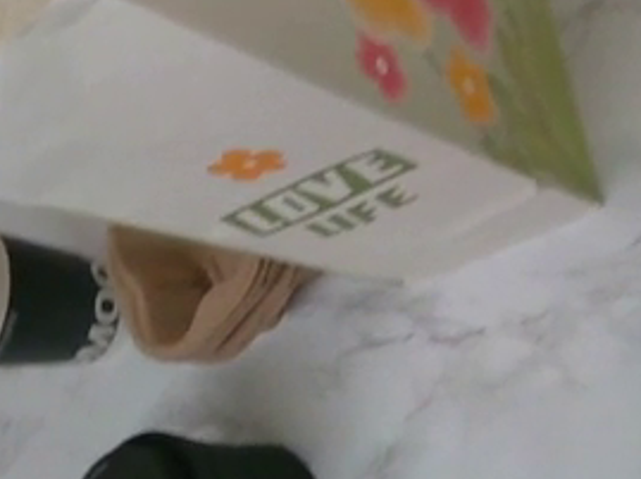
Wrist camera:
The camera is separated from the point at (60, 318) by 0.56 metres.
The point at (639, 313) has a depth from the camera of 0.37 metres.
In the real scene, the point at (115, 187) and the point at (60, 318) are separated by 0.27 metres, point to point.
